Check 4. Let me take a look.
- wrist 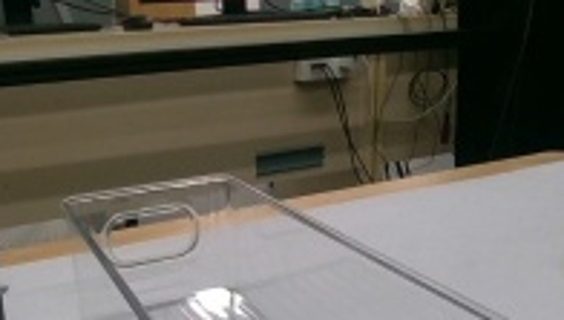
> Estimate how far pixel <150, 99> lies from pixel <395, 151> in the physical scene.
roughly 0.78 m
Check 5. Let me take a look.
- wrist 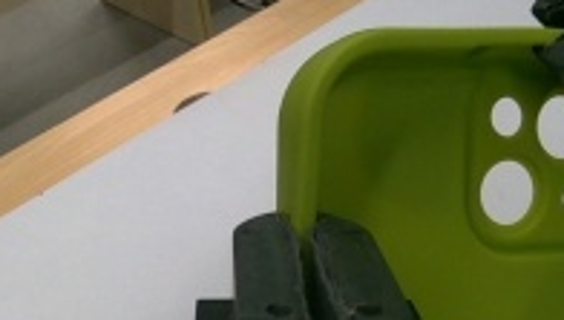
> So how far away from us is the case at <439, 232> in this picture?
roughly 0.11 m
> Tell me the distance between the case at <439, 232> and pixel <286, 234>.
roughly 0.03 m
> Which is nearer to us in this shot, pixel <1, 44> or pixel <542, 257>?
pixel <542, 257>
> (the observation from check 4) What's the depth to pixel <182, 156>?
roughly 1.60 m
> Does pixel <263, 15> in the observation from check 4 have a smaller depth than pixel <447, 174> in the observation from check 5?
no
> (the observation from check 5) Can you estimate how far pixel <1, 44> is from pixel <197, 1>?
roughly 0.71 m
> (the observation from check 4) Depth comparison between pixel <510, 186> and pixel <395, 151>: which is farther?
pixel <395, 151>
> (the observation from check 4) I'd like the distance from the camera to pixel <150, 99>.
roughly 1.53 m
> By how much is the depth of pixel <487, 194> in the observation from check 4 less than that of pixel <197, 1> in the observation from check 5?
1.13 m
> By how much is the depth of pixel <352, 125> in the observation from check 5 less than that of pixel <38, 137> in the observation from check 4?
1.32 m
